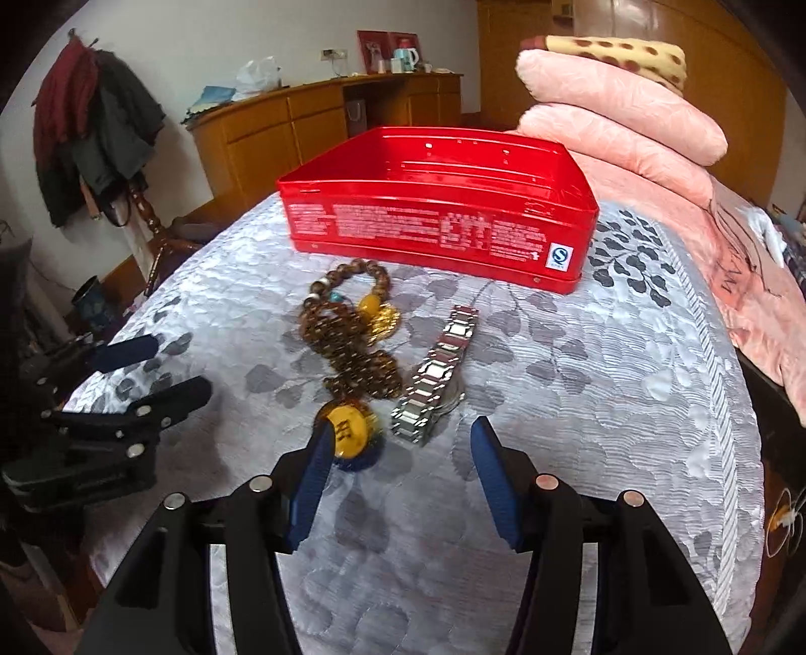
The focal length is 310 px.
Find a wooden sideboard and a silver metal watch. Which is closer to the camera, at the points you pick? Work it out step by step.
Wooden sideboard: pixel (250, 142), depth ≈ 113.0 cm
Silver metal watch: pixel (434, 390), depth ≈ 14.5 cm
Comparison: 14.5 < 113.0
Closer to the camera: silver metal watch
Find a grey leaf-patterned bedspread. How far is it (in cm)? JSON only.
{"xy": [617, 383], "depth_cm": 14.9}
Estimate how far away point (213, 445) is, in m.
0.141
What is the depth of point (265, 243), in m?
0.276
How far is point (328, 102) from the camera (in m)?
1.303
